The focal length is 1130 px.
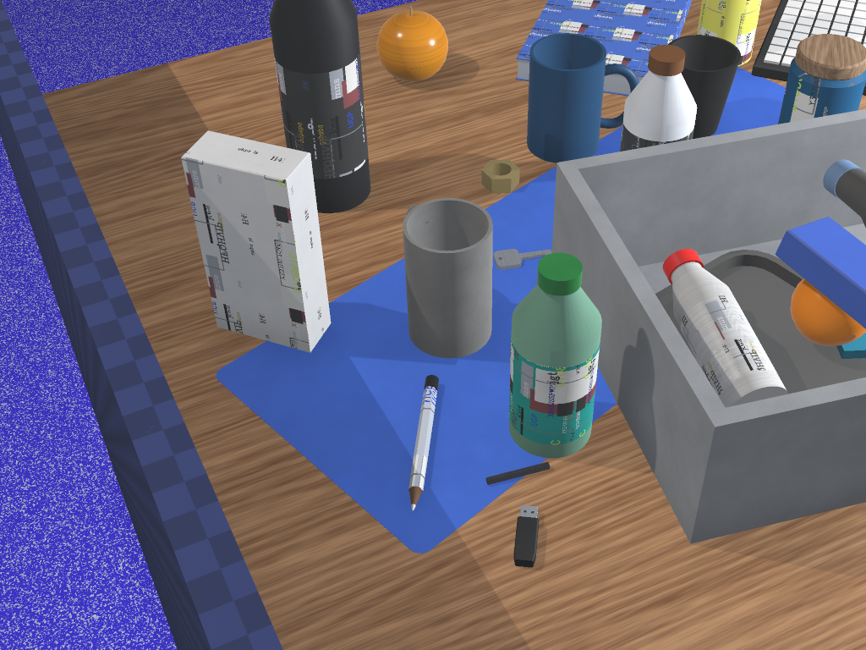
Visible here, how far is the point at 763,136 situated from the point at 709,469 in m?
0.34

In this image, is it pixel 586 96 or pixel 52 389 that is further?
pixel 52 389

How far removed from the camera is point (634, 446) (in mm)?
848

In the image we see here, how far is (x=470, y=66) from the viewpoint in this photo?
49.93 inches

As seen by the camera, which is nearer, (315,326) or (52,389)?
(315,326)

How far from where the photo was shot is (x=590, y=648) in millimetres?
724

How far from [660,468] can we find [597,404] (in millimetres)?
87

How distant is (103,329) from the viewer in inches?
18.11

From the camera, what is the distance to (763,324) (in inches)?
36.75

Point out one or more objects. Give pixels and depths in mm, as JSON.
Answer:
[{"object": "key", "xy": [515, 257], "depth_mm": 1010}, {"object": "nut", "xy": [500, 176], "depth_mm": 1081}]

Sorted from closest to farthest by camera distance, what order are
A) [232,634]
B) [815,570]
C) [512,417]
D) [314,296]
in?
[232,634]
[815,570]
[512,417]
[314,296]

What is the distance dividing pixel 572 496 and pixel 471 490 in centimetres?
7.3

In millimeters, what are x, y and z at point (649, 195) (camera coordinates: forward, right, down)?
(946, 182, -109)

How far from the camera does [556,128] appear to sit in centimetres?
109.7

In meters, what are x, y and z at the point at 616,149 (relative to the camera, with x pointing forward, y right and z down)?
(1.138, 0.186, -0.177)

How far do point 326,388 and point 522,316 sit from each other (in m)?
0.20

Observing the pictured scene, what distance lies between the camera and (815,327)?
87.1 centimetres

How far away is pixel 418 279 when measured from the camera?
2.881ft
